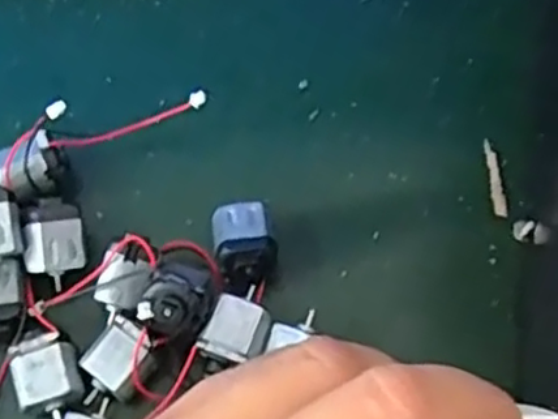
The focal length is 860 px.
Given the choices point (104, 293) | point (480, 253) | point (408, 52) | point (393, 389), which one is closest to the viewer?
point (393, 389)

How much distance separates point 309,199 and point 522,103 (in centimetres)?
8.2

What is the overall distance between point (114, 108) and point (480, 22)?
0.137 meters

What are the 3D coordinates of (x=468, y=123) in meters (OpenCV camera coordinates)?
(0.066, -0.030, 0.302)

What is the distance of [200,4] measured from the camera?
1.047 ft

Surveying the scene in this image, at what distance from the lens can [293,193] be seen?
11.43 inches

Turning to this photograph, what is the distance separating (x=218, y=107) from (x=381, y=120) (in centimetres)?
5.8

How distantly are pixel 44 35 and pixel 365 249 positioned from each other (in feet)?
0.465

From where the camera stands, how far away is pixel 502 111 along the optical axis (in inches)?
11.94

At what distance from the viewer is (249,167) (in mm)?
295

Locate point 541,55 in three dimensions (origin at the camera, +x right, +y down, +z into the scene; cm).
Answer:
(9.3, -5.5, 31.0)

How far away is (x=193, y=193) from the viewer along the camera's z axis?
291 mm

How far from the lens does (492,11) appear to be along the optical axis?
1.049 feet

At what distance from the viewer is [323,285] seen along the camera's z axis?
0.278 metres

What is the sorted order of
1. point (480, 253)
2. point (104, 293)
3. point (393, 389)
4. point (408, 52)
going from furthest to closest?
point (408, 52) > point (480, 253) > point (104, 293) > point (393, 389)

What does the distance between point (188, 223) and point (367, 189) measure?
0.062m

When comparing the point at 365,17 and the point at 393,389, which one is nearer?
the point at 393,389

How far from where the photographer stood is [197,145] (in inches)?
11.76

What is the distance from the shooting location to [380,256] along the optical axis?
283 millimetres

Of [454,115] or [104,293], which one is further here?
[454,115]

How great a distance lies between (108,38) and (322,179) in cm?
9.6

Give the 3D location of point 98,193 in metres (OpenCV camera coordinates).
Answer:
(-0.062, -0.005, 0.291)

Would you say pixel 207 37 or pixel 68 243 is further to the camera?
pixel 207 37
